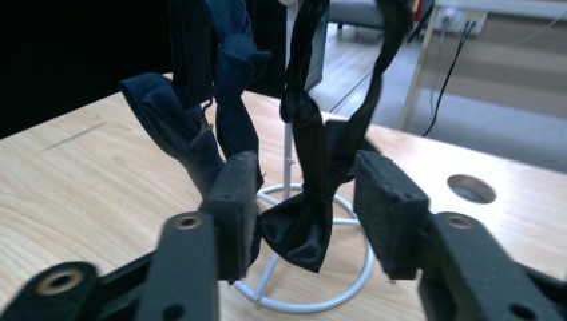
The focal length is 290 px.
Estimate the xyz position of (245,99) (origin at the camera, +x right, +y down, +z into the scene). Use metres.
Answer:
(-0.063, -0.102, 0.488)

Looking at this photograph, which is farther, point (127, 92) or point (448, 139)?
point (448, 139)

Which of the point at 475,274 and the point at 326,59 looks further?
the point at 326,59

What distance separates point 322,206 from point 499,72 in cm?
142.4

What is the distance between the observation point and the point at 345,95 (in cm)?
205.9

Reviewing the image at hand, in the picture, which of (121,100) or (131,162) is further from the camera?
(121,100)

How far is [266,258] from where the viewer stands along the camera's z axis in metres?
0.246

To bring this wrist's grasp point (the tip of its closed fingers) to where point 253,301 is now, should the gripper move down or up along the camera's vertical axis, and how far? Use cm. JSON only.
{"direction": "down", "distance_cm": 9.9}

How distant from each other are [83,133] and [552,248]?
54.8 centimetres

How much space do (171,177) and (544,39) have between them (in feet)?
4.581

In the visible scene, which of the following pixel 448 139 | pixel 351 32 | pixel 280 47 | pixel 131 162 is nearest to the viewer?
pixel 131 162

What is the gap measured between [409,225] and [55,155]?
0.421 meters

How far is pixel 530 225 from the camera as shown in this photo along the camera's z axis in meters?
0.283

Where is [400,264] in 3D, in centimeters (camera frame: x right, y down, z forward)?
(3.1, 2.7, 7.6)

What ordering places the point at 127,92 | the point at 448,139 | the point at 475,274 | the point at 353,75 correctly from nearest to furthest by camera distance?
the point at 475,274 < the point at 127,92 < the point at 448,139 < the point at 353,75

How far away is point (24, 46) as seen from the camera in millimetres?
862

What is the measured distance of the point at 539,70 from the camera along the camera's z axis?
1130 mm

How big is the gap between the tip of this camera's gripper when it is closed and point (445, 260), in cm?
6.0

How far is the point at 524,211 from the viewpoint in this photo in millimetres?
297

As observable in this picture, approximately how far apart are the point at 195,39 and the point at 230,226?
8.4 centimetres

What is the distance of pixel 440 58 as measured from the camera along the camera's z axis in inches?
49.10

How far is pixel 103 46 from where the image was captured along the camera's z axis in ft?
3.461

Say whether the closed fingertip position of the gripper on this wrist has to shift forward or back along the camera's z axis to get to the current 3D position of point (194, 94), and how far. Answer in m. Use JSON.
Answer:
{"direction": "forward", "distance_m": 0.021}

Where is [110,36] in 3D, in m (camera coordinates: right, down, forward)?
(-0.637, -0.456, 1.065)

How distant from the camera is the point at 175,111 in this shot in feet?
0.442

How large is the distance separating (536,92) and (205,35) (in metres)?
1.520

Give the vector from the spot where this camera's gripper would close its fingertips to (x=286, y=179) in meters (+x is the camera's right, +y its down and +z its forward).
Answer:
(-0.006, 0.008, 0.109)
